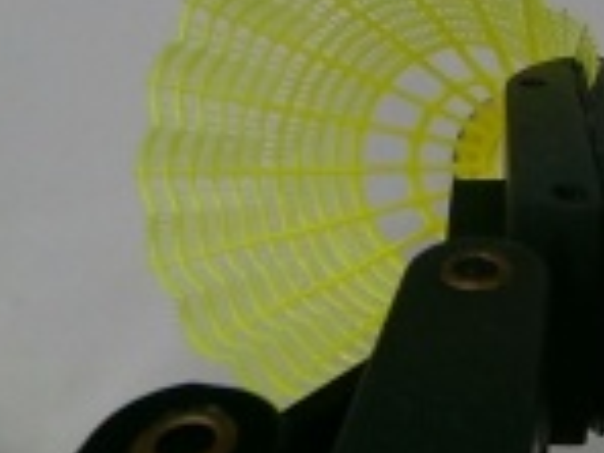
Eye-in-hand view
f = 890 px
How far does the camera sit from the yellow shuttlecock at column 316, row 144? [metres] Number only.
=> 0.169
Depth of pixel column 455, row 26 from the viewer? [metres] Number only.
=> 0.164
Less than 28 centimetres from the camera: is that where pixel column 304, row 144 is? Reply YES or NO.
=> YES
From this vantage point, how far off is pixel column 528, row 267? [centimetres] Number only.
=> 7.5
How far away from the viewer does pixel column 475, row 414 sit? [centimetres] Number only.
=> 6.0
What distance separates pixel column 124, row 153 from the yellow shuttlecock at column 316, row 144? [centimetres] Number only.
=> 11.4
